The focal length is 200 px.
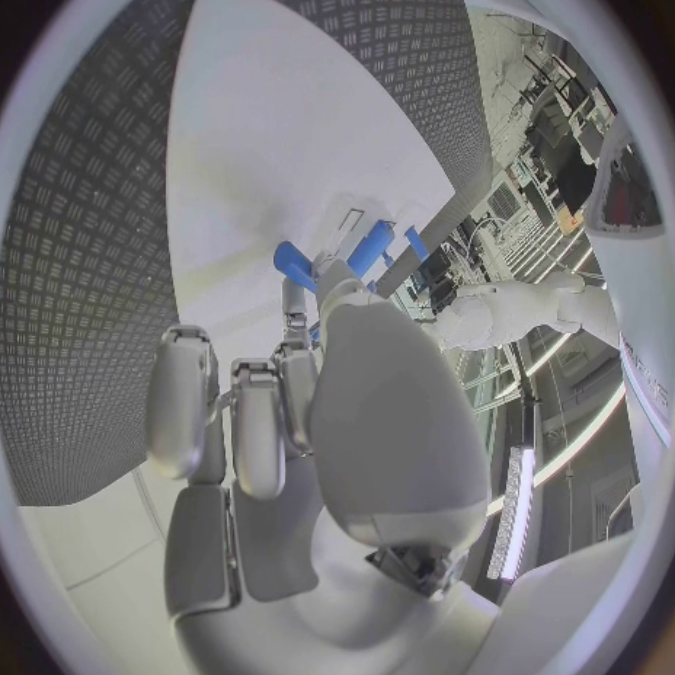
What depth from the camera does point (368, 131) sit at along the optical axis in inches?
3.74

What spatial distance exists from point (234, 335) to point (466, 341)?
0.399 meters

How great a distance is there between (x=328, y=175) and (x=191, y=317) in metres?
0.126

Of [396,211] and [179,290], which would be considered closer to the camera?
[179,290]

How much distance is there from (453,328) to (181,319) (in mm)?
417

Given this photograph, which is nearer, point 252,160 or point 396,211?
point 252,160

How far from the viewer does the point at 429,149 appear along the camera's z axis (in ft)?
0.464

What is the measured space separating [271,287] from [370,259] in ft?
0.312

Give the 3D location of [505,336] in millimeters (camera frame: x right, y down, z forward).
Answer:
(356, -1, 327)

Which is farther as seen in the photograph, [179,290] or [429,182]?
[429,182]

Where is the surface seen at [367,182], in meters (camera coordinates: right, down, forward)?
(0.024, -0.097, 0.135)

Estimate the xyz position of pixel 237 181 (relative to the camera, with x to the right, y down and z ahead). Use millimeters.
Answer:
(-47, -60, 75)

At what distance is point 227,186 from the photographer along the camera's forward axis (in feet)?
0.241

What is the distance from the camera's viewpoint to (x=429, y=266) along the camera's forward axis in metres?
1.710

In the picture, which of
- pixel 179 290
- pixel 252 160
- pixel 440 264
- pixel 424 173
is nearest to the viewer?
pixel 252 160

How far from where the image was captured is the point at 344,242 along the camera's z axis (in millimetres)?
180

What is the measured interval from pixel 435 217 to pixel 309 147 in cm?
33.9

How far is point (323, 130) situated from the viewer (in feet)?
0.262

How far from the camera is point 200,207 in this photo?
0.071 meters

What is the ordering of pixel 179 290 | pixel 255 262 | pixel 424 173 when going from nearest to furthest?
pixel 179 290 → pixel 255 262 → pixel 424 173

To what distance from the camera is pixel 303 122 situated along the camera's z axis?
0.071 m

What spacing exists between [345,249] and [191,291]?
14.1cm

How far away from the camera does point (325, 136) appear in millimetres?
83
